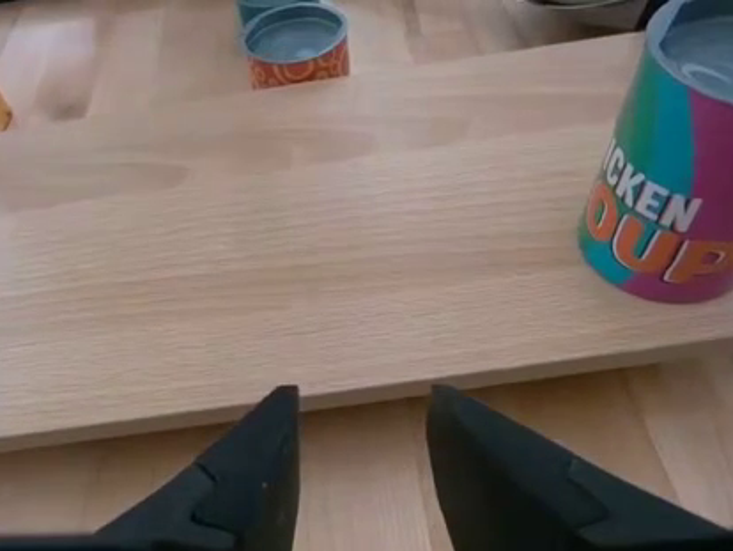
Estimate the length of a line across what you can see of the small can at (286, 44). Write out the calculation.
True span ≈ 5.9 cm
Edge pixels: (247, 51), (346, 35)
Span in the image = √((346 − 247)² + (51 − 35)²) = 100 px
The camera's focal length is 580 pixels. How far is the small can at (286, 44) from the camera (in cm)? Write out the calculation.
Depth = focal length × true span / span in the image = 580 × 5.9 / 100 = 34.2 cm
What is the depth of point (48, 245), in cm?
27.3
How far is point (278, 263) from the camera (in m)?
0.251
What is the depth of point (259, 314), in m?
0.236
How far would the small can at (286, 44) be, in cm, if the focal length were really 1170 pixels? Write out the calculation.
Depth = focal length × true span / span in the image = 1170 × 5.9 / 100 = 69.0 cm
